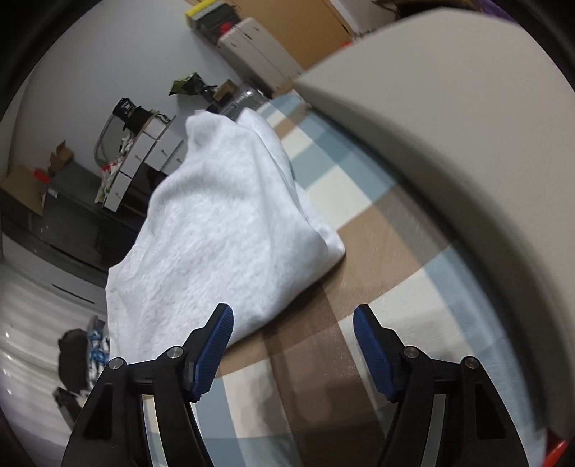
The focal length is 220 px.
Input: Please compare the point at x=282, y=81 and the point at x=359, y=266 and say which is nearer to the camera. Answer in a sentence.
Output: Comparing how far the point at x=282, y=81 and the point at x=359, y=266 are from the camera, the nearer is the point at x=359, y=266.
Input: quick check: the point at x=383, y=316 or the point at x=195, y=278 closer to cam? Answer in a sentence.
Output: Comparing the point at x=383, y=316 with the point at x=195, y=278, the nearer to the camera is the point at x=383, y=316.
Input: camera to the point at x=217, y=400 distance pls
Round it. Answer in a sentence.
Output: Measured from the camera, the point at x=217, y=400 is 17 cm away.
